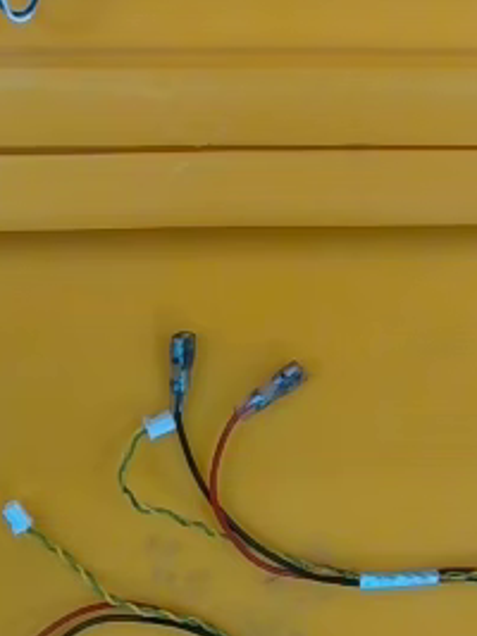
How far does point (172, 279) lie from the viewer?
0.262 meters

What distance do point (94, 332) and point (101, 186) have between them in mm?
81

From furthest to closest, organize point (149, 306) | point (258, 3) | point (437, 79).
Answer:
point (149, 306), point (258, 3), point (437, 79)

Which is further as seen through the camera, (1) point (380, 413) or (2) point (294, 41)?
(1) point (380, 413)

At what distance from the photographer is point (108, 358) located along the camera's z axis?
0.268 m

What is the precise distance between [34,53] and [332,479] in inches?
5.56

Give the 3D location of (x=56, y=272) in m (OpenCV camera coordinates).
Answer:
(-0.049, -0.012, 0.263)

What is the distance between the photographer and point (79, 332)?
0.267 m

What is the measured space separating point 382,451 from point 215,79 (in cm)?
12.8

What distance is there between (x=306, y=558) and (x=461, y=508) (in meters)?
0.049

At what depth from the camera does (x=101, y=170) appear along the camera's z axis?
0.628ft

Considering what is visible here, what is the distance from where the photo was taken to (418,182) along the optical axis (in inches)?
7.42

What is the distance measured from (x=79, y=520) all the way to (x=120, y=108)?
13.8 cm

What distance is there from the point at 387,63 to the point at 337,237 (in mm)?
49

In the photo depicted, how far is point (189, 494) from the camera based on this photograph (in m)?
0.276

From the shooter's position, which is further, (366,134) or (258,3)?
(258,3)

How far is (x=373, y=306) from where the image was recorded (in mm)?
261

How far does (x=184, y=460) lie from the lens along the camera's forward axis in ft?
0.898

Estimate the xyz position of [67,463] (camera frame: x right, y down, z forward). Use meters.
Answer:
(-0.049, 0.042, 0.276)

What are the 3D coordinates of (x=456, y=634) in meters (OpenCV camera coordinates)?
(0.068, 0.099, 0.284)

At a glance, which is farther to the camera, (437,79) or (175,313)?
(175,313)

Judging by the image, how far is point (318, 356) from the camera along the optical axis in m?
0.265

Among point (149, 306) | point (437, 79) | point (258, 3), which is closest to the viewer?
point (437, 79)
